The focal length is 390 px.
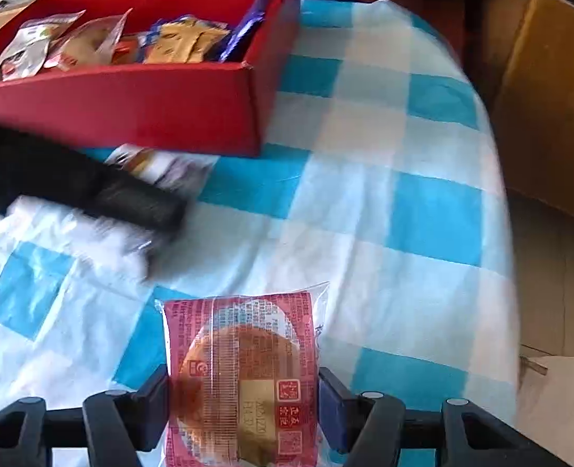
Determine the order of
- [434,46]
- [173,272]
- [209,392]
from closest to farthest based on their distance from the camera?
[209,392]
[173,272]
[434,46]

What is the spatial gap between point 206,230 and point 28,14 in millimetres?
339

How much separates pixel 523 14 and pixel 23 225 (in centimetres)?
50.8

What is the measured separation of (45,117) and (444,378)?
0.970ft

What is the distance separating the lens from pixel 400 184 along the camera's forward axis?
9.14 inches

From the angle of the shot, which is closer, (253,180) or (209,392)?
(209,392)

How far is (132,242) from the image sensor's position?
21.1 centimetres

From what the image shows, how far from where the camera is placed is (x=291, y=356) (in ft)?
0.425

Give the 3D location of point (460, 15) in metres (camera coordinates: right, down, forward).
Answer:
(0.228, -0.284, 0.412)

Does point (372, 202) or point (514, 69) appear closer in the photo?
point (372, 202)

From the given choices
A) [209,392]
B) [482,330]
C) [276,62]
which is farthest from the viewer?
[276,62]

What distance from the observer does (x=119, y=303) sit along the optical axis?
19.6 centimetres

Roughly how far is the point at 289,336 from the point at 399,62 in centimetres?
26.0

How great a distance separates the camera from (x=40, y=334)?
0.186 m

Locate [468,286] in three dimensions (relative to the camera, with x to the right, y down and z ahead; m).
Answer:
(0.097, 0.026, 0.192)

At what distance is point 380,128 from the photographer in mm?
258

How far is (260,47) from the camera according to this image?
0.200 meters

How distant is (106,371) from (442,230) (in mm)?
199

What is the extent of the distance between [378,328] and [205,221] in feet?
0.370

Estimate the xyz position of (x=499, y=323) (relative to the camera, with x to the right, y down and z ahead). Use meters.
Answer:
(0.113, 0.043, 0.181)

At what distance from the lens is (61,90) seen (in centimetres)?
20.7

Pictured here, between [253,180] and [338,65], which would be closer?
[253,180]

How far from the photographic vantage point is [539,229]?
0.529 m
